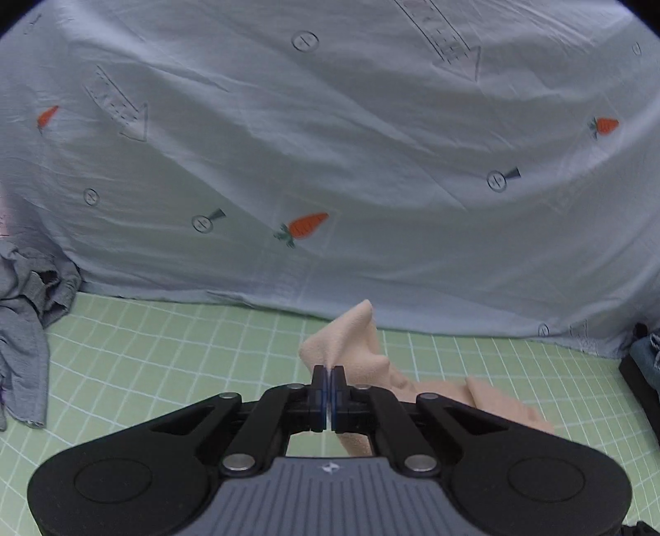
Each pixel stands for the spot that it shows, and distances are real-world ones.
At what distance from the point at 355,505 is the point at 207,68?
1.301 ft

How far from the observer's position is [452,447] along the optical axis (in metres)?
0.067

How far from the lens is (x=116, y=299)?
396 millimetres

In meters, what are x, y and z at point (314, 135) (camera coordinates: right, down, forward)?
(-0.017, -0.189, 0.317)

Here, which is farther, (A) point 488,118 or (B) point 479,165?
(B) point 479,165

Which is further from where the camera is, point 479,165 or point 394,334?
point 394,334

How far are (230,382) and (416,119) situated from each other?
371 millimetres

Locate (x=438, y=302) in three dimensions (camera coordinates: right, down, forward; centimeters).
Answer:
(17.0, 0.4, 45.9)

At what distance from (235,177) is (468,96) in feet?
0.973

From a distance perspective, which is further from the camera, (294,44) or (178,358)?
(178,358)

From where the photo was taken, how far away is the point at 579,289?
0.410m

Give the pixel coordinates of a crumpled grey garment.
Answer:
(28, 321)

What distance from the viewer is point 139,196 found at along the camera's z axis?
1.125 feet

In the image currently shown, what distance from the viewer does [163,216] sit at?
0.366 m

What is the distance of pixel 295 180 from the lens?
0.349 meters

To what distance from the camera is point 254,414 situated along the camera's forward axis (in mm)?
81

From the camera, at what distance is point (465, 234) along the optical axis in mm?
394

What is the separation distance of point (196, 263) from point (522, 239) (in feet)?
1.589
